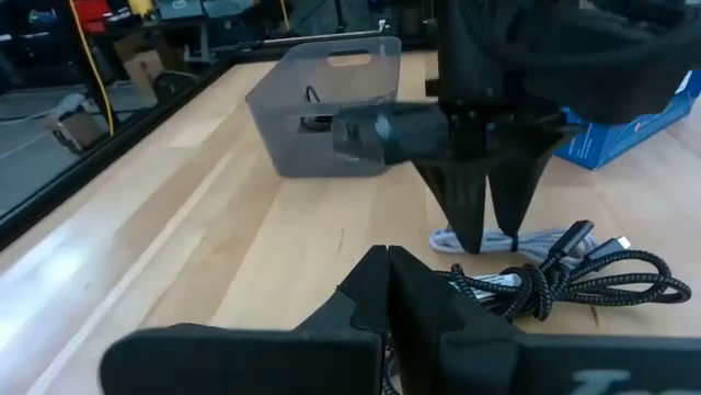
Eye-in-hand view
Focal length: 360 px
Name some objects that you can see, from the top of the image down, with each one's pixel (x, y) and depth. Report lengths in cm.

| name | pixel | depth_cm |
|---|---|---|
| cardboard box | [127, 47] | 303.3 |
| cardboard box | [144, 67] | 308.3 |
| gray plastic bin | [312, 79] | 46.9 |
| cardboard box | [78, 131] | 239.5 |
| black braided cable | [550, 282] | 20.5 |

